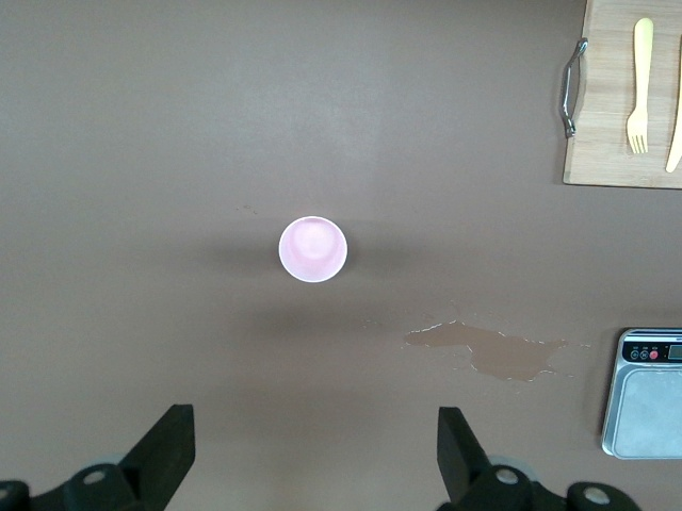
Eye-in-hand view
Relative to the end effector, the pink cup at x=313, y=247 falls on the left.
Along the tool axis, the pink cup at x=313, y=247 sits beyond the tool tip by 37.8 cm.
